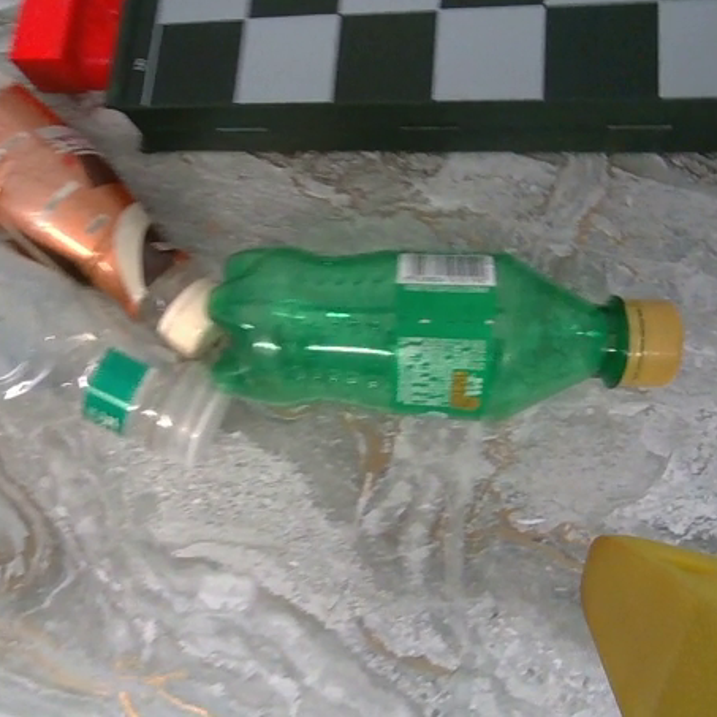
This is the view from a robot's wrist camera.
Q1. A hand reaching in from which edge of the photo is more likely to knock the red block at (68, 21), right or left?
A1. left

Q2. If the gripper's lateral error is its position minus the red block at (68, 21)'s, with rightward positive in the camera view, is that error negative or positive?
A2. positive

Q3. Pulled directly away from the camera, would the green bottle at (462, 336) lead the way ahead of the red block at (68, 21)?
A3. no

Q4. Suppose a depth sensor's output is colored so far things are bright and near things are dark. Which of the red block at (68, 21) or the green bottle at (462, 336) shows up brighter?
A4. the red block

